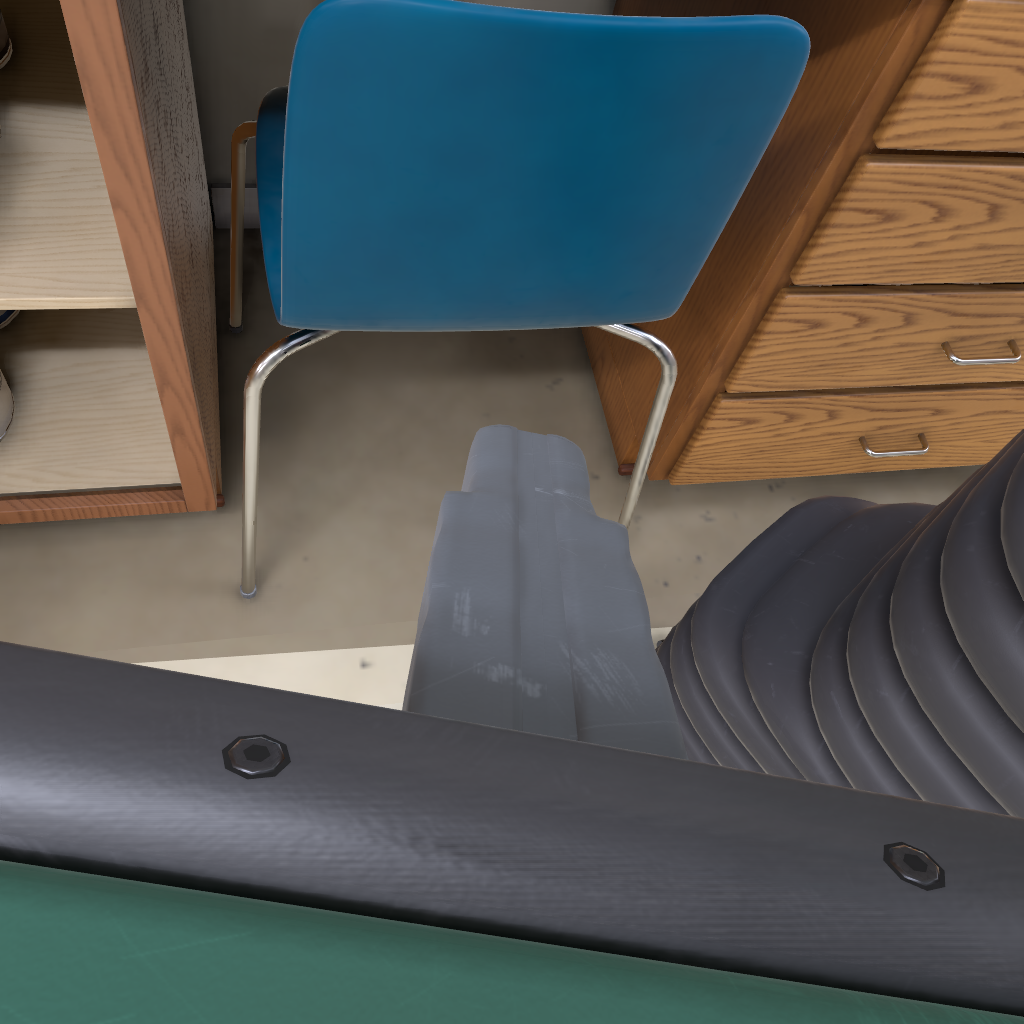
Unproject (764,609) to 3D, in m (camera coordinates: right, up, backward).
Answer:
(0.177, -0.068, -0.652)

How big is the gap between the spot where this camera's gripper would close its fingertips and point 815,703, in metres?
0.436

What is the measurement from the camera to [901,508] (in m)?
0.705

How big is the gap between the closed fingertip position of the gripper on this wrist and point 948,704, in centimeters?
35.7

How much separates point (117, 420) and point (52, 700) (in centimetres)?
125.9

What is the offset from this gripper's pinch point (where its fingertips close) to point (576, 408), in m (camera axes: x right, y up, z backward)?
(0.104, 0.163, -1.326)

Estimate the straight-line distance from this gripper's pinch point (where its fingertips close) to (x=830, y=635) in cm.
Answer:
44.1

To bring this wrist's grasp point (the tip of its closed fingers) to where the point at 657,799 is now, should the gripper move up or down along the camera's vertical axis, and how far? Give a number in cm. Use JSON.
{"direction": "down", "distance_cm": 2.7}

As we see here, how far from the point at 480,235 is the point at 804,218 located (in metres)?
0.367

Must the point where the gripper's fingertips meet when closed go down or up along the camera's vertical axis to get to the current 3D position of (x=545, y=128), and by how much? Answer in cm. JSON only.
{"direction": "up", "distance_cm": 26.4}

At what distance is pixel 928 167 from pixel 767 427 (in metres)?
0.427

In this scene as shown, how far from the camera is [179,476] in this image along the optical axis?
1.122m

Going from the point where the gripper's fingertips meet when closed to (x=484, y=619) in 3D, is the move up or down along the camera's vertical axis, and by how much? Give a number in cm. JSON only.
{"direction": "down", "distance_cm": 1.8}

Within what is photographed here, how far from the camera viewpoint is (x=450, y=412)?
4.802ft

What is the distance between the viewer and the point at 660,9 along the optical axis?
1.200m

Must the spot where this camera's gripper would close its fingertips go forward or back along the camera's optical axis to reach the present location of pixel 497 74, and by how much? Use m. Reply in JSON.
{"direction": "forward", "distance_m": 0.416}

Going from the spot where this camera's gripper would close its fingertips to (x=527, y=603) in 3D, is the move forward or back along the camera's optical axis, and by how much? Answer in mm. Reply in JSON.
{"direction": "back", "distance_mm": 67}

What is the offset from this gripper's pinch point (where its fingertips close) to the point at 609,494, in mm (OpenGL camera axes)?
(150, 22, -1253)

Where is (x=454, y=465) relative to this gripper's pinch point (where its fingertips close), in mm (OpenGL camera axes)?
(-89, 66, -1230)

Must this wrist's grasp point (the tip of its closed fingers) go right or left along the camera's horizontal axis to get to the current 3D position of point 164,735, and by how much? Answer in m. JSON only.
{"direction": "left", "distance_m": 0.026}
